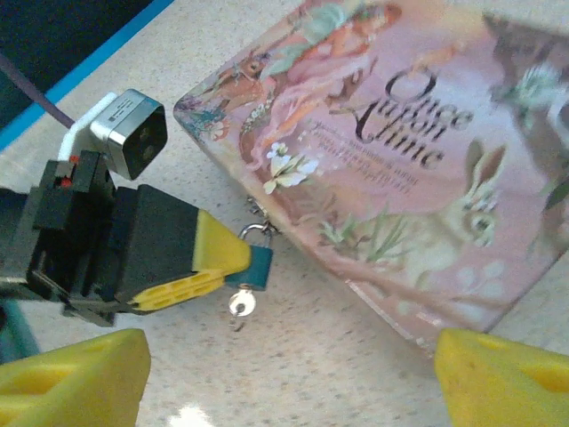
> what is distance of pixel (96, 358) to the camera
7 cm.
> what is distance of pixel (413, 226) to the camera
16 cm.
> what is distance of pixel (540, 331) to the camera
19 cm.
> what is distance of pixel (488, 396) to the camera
7 cm.
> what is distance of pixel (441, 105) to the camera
19 cm.
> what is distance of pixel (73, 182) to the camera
16 cm.
